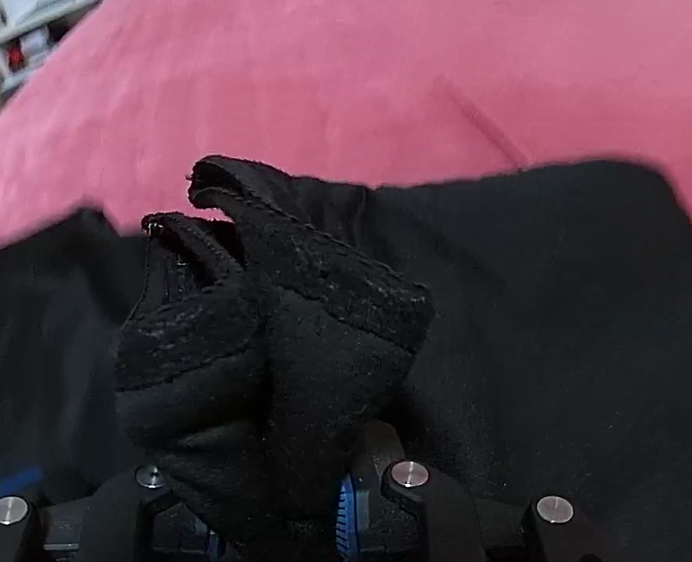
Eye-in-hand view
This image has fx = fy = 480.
<question>Which is closer to where the photo was taken from, the point at (50,526) or the point at (661,133)? Answer in a sentence.</question>
<answer>Of the point at (50,526) and the point at (661,133), the camera is closer to the point at (50,526).</answer>
<question>Which is closer to where the photo was taken from, the point at (136,94) or the point at (247,103)? Answer in a sentence.</question>
<answer>Of the point at (136,94) and the point at (247,103), the camera is closer to the point at (247,103).</answer>
<question>Which is closer to where the photo was taken from, the point at (471,168) or the point at (461,104)? Answer in a sentence.</question>
<answer>Of the point at (471,168) and the point at (461,104), the camera is closer to the point at (471,168).</answer>
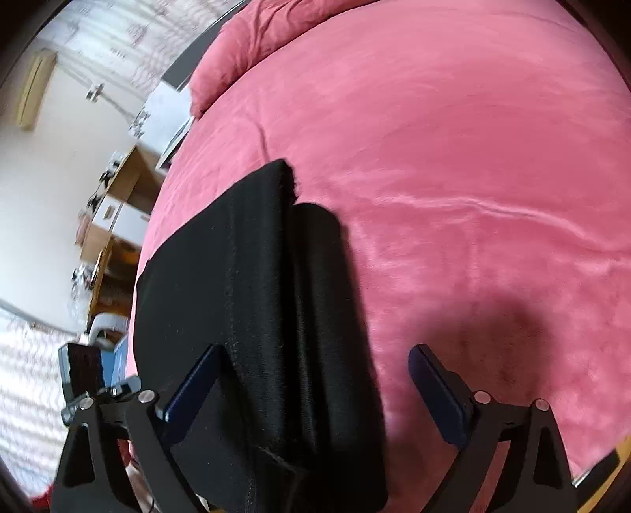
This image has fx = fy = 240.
<question>Which is closer to where the photo was taken from, the point at (221,133) or the point at (420,137)? Answer in a sentence.</question>
<answer>Of the point at (221,133) and the point at (420,137), the camera is closer to the point at (420,137).</answer>
<question>Which is closer to where the photo was taken from, the point at (124,242) or the point at (390,454)? Answer in a sentence.</question>
<answer>Of the point at (124,242) and the point at (390,454), the camera is closer to the point at (390,454).</answer>
<question>Which is closer to where the photo was taken from, the point at (424,426) or the point at (366,195)? Answer in a sentence.</question>
<answer>Of the point at (424,426) and the point at (366,195), the camera is closer to the point at (424,426).</answer>
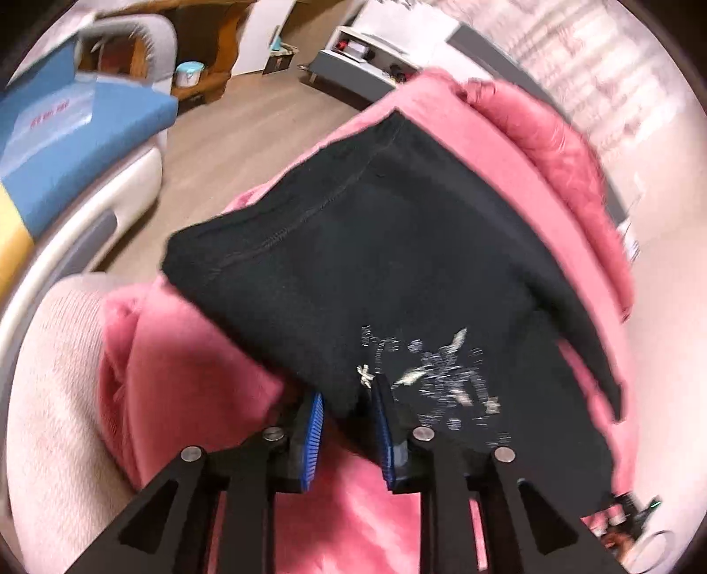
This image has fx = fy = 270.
<question>Which is closer to where the photo was taken from, the point at (551,360) or the point at (304,383)? Answer in a sentence.</question>
<answer>Of the point at (551,360) and the point at (304,383), the camera is closer to the point at (304,383).</answer>
<question>Which is closer to where the photo was taken from, the point at (337,235) or the point at (435,132)? Answer in a sentence.</question>
<answer>Of the point at (337,235) and the point at (435,132), the camera is closer to the point at (337,235).</answer>
<question>Which is closer to where the photo was taken from, the point at (483,203) or the point at (480,173)? Answer in a sentence.</question>
<answer>Of the point at (483,203) and the point at (480,173), the camera is closer to the point at (483,203).</answer>
